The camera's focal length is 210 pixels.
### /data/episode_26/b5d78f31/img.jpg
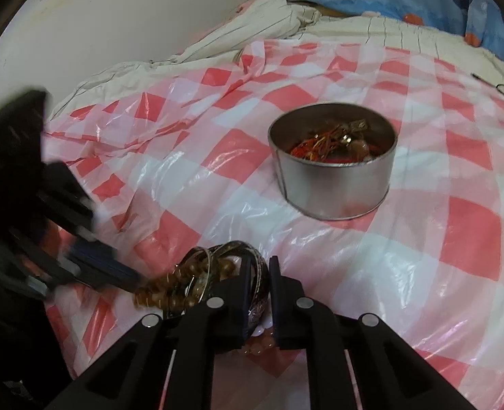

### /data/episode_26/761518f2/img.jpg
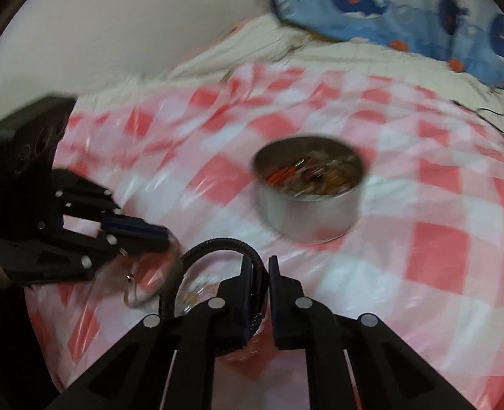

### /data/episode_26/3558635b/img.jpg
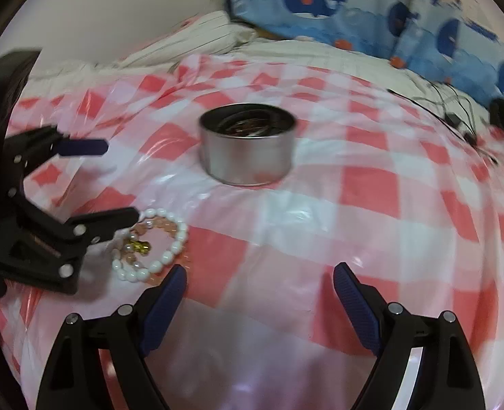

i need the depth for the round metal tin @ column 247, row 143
Roughly 17 centimeters.
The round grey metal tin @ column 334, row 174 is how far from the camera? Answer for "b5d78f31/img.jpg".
12 centimeters.
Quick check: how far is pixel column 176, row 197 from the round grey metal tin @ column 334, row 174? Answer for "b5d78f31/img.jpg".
15 centimeters or so.
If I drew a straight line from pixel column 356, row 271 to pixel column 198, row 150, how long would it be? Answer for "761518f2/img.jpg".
The distance is about 22 centimeters.
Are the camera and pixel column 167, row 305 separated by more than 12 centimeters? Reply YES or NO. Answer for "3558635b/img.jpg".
NO
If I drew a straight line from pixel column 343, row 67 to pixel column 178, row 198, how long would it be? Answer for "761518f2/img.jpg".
approx 64 centimeters
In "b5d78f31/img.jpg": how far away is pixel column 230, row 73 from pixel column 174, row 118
Straight line: 20 centimeters.
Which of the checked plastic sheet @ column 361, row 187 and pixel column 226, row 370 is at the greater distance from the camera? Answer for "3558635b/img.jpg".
The checked plastic sheet @ column 361, row 187 lies farther out.
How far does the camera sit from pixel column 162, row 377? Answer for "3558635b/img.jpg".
8 centimeters, roughly.
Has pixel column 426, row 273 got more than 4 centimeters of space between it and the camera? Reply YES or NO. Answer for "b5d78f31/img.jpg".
YES
